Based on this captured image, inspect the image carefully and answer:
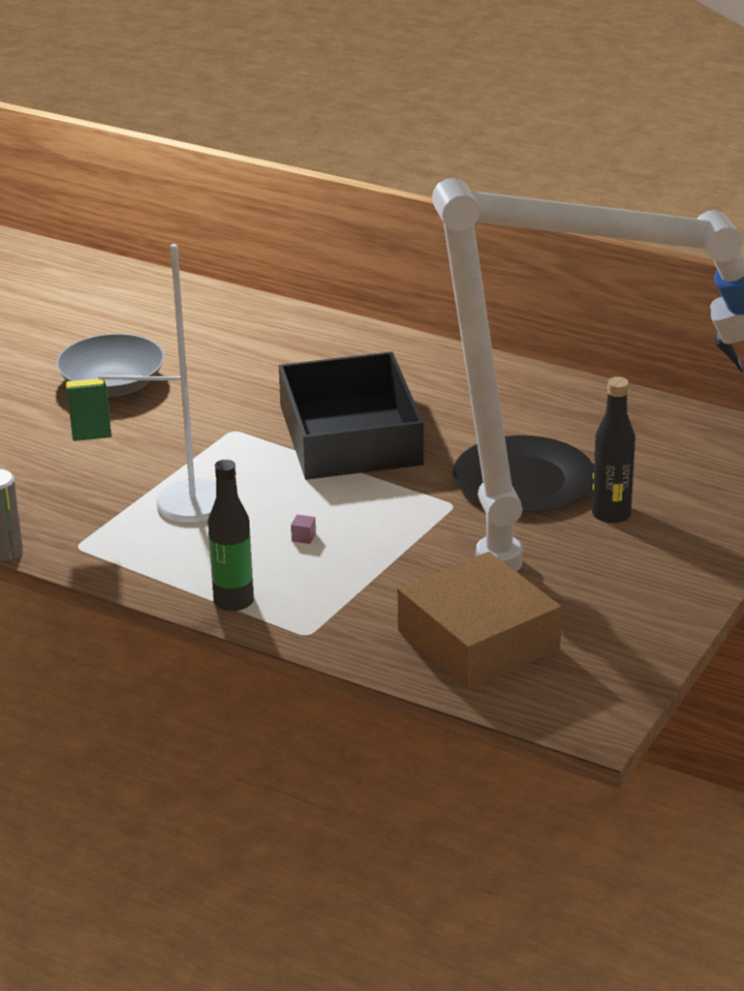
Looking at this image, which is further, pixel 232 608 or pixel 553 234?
pixel 553 234

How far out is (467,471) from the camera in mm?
3422

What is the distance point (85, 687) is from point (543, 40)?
361.0 cm

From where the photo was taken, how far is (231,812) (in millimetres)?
3970

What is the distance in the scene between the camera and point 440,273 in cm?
375.4

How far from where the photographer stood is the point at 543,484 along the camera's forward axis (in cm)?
340.1

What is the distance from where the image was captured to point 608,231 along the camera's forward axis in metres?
2.922

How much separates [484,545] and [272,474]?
0.417 meters

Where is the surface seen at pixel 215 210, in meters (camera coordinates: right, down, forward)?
(-0.283, -0.516, 3.937)

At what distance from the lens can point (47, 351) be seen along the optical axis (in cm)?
379.8

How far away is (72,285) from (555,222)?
1.365 m

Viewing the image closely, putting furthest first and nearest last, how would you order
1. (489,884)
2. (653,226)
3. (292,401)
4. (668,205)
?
(668,205)
(489,884)
(292,401)
(653,226)

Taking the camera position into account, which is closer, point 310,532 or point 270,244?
point 310,532

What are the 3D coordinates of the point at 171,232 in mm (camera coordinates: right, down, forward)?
(-369, -486, 4015)

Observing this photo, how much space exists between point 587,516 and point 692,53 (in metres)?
4.043

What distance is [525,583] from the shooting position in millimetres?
3056

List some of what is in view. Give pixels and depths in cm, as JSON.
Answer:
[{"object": "bin", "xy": [351, 415], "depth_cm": 358.9}]

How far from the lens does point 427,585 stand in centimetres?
305.7
